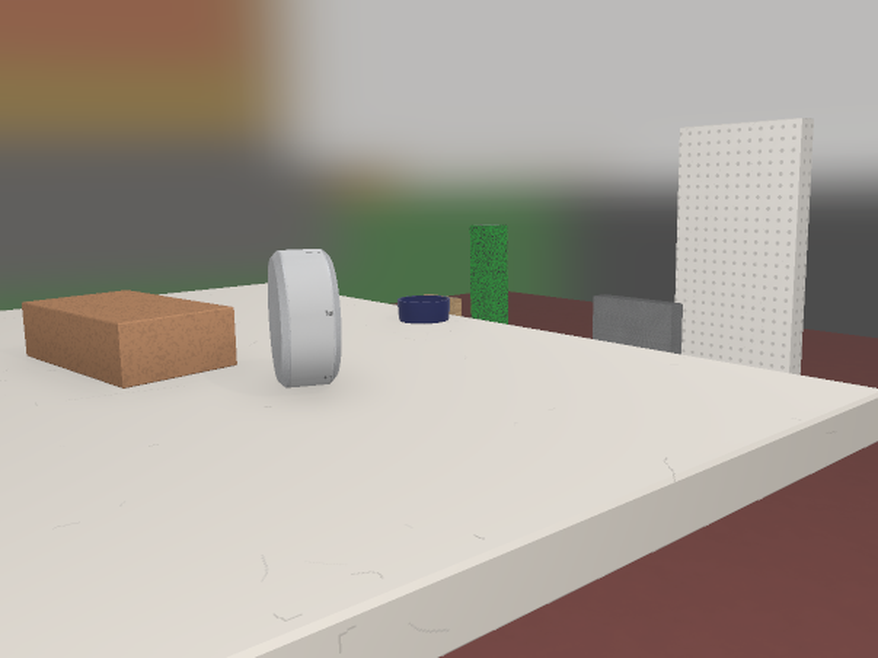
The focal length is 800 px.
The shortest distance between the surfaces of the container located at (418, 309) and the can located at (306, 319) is 180 millimeters.
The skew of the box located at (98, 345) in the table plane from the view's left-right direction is 42°.
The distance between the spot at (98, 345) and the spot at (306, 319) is 158 millimeters.
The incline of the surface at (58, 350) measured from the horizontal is 90°.
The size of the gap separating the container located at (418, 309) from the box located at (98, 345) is 195 millimeters.
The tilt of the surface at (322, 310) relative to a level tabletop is 76°.
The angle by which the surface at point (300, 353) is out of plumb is 19°.
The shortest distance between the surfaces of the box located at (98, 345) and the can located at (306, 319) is 38 millimeters.
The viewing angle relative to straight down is 80°.
